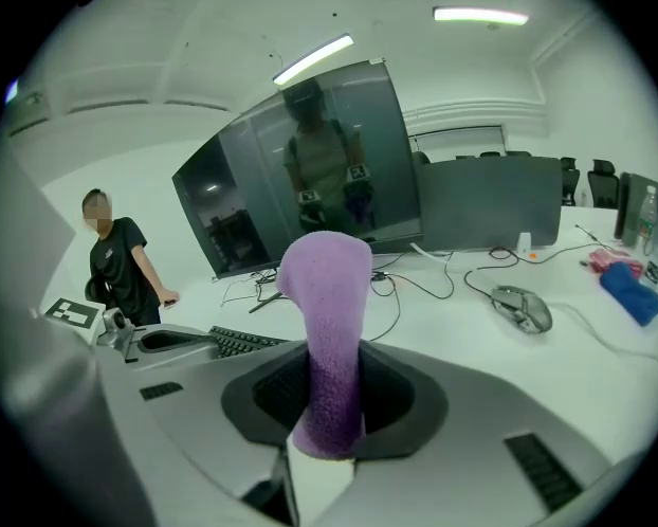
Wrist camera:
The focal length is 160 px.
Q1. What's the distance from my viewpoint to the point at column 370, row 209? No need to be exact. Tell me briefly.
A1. It's about 299 millimeters away.

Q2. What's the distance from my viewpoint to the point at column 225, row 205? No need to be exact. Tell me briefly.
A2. It's about 355 millimeters away.

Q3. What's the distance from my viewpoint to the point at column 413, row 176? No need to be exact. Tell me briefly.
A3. It's about 251 millimeters away.

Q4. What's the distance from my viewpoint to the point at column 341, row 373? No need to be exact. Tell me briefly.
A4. It's about 82 millimeters away.

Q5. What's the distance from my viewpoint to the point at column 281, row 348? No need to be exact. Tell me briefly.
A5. It's about 85 millimeters away.

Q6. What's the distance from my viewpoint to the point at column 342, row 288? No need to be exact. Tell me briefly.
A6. It's about 100 millimeters away.

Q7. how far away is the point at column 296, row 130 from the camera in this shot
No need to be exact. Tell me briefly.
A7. It's roughly 251 millimeters from the lens.

